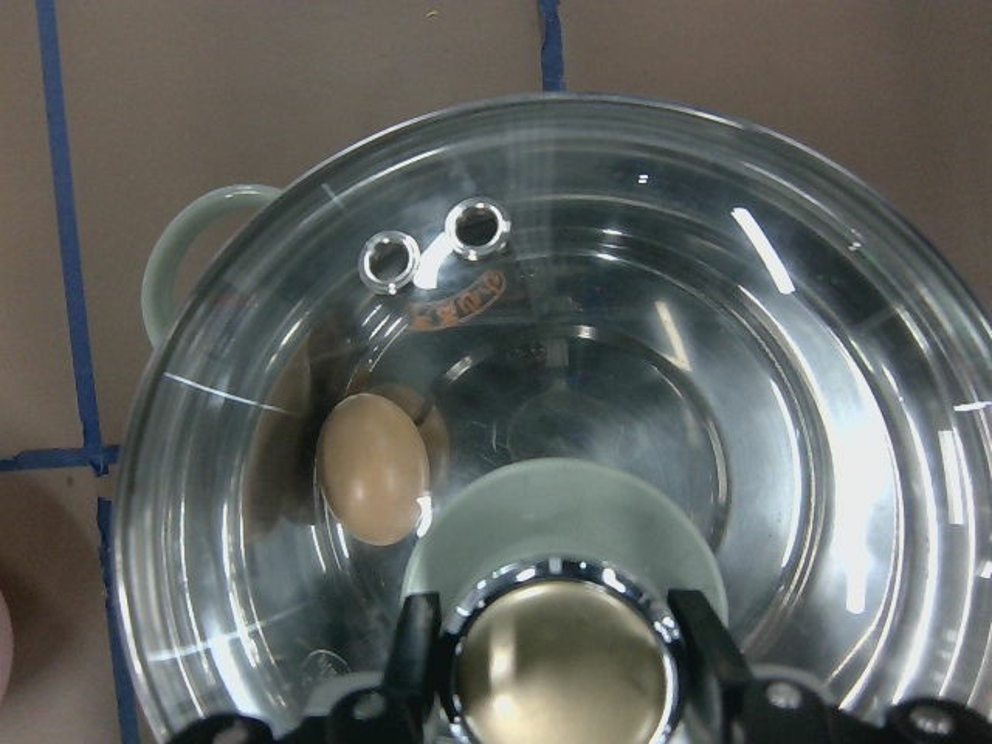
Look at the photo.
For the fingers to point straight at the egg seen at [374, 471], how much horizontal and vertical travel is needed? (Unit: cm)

left 5.8 centimeters, up 1.3 centimeters

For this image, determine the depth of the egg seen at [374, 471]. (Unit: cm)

~26.2 centimeters

